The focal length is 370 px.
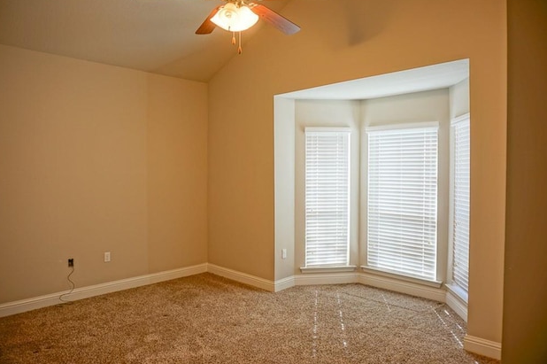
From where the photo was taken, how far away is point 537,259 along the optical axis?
2.10 m

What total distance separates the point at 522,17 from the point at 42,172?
4524 mm

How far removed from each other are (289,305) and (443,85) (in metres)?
2.97

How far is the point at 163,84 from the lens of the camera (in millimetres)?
5033

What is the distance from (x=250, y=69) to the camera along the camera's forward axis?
487 cm

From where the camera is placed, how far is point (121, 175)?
4.67m

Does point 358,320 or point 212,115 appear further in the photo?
point 212,115

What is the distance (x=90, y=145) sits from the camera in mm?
4392

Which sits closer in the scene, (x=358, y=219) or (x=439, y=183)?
(x=439, y=183)

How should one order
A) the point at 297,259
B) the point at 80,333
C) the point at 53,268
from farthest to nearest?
1. the point at 297,259
2. the point at 53,268
3. the point at 80,333

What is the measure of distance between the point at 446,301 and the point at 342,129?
2400 mm

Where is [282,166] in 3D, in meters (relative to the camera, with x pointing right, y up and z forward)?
(0.12, 0.19, 4.70)

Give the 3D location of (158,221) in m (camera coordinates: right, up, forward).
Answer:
(-1.58, -0.55, 5.05)

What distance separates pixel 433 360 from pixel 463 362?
23 cm

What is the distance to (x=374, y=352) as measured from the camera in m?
3.05

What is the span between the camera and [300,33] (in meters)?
4.31

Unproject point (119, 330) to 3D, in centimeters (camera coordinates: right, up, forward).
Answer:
(-147, -141, 347)

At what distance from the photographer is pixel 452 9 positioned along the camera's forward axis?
3128 millimetres

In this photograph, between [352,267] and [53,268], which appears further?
[352,267]

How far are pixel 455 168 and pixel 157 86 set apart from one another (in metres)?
3.87

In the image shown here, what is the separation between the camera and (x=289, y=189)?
15.7 feet

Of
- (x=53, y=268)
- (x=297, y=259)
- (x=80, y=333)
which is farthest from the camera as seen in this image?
(x=297, y=259)

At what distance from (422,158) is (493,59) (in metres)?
1.61
